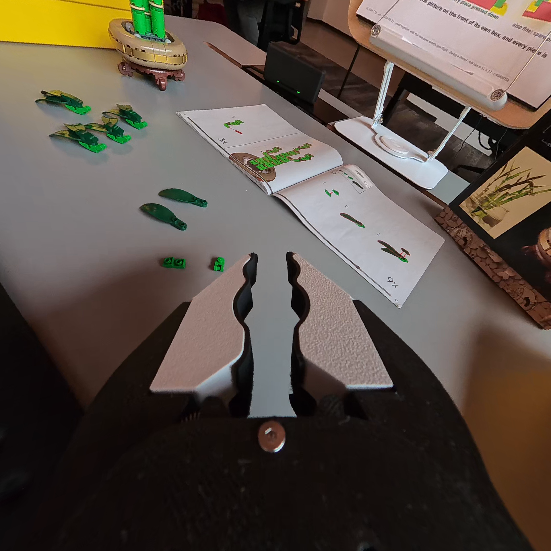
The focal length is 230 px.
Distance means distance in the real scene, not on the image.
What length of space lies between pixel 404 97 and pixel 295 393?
501.6 centimetres

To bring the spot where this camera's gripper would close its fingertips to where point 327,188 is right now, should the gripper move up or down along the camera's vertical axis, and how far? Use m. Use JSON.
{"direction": "up", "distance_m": 0.104}

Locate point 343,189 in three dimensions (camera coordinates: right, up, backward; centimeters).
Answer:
(9.5, 12.0, -32.4)

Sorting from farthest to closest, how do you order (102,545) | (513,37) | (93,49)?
(93,49), (513,37), (102,545)

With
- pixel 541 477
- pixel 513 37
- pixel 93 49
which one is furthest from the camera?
pixel 93 49

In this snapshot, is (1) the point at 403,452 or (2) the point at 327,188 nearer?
(1) the point at 403,452

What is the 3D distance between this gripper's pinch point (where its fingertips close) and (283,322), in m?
0.066

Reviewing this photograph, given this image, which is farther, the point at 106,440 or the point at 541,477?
the point at 541,477

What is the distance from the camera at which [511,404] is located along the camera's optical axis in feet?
0.675

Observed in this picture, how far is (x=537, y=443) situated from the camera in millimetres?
191

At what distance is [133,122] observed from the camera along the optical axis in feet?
0.924

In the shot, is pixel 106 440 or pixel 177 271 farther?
pixel 177 271

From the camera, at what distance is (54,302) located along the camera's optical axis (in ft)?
0.508

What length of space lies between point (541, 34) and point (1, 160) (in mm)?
584

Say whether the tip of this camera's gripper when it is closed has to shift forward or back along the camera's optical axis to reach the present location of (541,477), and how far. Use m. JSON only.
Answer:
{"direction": "forward", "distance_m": 0.023}

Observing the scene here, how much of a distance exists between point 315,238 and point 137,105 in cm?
30.6

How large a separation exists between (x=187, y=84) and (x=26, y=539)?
51.9 cm

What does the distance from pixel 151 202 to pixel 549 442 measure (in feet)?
1.352

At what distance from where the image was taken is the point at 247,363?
0.255ft

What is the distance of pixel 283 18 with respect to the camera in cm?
209.5

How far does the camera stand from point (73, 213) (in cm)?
19.6

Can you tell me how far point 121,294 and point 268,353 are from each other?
11.7cm

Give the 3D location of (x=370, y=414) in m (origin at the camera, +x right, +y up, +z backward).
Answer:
(0.024, -0.035, -0.058)

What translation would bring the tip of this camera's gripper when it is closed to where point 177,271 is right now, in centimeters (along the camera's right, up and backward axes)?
(-8.0, -1.0, -3.9)

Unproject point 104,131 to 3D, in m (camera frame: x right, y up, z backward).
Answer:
(-0.187, 0.158, -0.253)

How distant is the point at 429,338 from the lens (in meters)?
0.224

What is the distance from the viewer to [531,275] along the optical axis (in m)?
0.272
